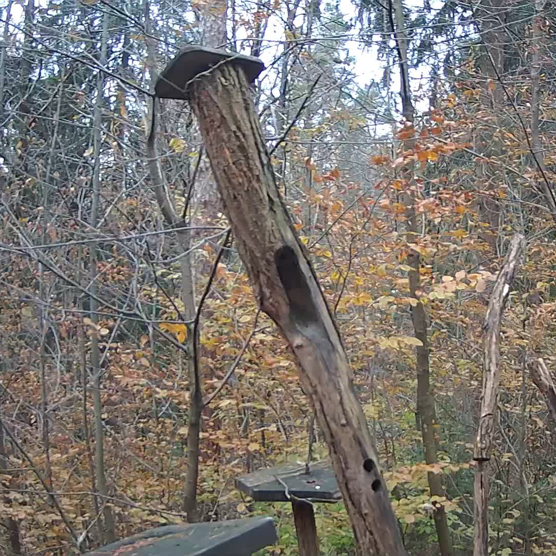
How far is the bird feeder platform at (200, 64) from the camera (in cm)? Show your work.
Edges: (154, 92), (264, 63)
Physical size ≈ 40.1 cm
Size in the image = √((264 - 154)² + (92 - 63)²) = 114 px
Focal length ≈ 710 px
Distance from the camera = focal length · physical size / size in the image = 710 · 40.1 / 114 = 249.7 cm
